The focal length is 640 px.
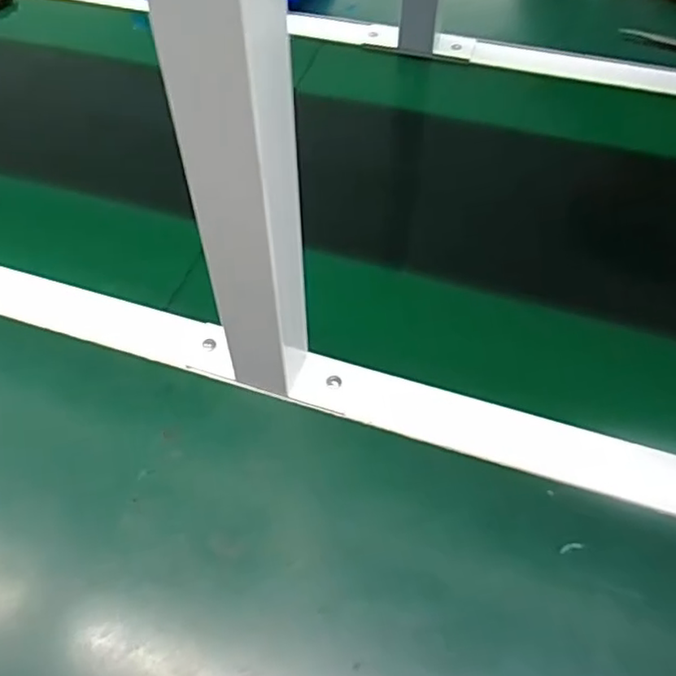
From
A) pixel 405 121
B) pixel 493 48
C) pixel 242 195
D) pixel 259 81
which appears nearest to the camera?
pixel 259 81

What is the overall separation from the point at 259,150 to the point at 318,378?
20.5 centimetres

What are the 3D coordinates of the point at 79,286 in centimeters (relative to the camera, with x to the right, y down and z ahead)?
(-20.4, -4.1, 49.0)

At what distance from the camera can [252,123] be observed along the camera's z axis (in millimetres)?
253

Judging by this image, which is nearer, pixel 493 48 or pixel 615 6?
pixel 493 48

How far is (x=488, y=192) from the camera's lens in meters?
0.790

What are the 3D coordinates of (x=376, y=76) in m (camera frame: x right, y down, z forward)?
(0.043, -0.294, 0.704)

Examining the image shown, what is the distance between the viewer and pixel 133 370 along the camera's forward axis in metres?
0.444

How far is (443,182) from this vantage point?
810 millimetres

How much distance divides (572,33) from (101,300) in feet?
2.297

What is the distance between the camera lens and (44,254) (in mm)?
510

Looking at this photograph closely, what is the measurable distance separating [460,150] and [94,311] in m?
0.494

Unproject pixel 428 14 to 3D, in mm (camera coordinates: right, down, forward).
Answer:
(91, -327, 632)

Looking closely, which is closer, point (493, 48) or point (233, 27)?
point (233, 27)

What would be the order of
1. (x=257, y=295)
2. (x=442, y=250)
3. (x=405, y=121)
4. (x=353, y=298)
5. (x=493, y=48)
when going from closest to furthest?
(x=257, y=295) → (x=353, y=298) → (x=493, y=48) → (x=405, y=121) → (x=442, y=250)

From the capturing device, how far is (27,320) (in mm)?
463

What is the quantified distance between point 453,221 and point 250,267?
0.559 m

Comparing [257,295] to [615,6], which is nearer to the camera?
[257,295]

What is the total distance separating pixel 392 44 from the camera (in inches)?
26.64

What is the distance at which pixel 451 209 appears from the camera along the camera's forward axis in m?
0.830

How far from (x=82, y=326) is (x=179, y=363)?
0.270ft

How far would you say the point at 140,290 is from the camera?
487 millimetres

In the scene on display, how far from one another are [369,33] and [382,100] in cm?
7.6
